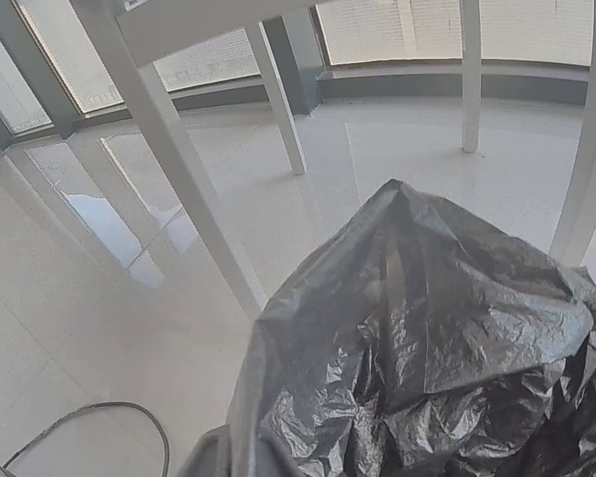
the spot at x=67, y=369 range from camera: 465 millimetres.
the spot at x=58, y=284 depth value: 642 millimetres.
the spot at x=58, y=284 → the spot at x=5, y=248 length: 459 millimetres.
